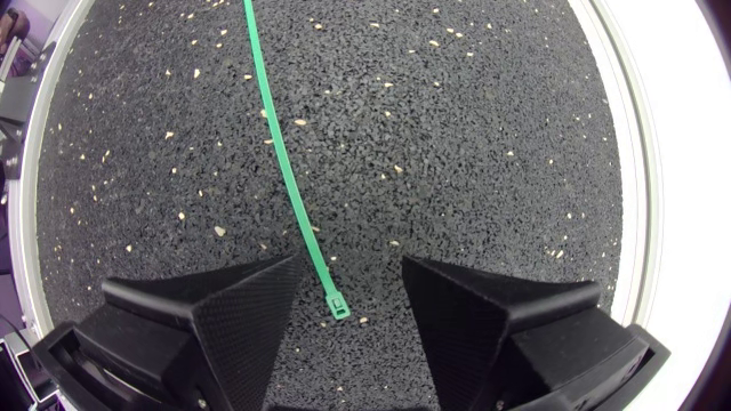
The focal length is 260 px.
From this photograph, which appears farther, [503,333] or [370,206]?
[370,206]

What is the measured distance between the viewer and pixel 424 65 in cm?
13.6

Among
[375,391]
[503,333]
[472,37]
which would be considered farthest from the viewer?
[472,37]

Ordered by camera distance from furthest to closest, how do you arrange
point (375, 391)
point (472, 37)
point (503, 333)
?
1. point (472, 37)
2. point (375, 391)
3. point (503, 333)

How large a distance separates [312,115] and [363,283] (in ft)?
0.29

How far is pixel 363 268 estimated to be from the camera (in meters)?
0.13

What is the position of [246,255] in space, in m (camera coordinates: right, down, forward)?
(-0.055, 0.032, 0.122)

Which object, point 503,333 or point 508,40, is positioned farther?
point 508,40

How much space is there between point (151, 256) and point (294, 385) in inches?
4.48

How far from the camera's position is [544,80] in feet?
0.47

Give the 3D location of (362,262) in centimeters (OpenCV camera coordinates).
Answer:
(0.4, 3.5, 12.6)

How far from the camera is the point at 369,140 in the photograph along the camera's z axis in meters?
0.13

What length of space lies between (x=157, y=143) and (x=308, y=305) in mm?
130

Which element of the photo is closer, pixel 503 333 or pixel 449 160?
pixel 503 333

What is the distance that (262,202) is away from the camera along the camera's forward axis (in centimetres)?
12.4

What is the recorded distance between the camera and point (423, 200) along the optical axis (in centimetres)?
13.1

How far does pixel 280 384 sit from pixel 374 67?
0.19 m

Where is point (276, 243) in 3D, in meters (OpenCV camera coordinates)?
(-0.039, 0.025, 0.124)

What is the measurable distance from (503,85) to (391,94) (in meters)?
0.08

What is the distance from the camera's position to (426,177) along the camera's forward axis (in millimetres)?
132

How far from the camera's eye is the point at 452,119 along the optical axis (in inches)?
5.32

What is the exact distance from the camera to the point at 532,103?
14.1cm

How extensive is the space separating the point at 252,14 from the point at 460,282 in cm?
18.3
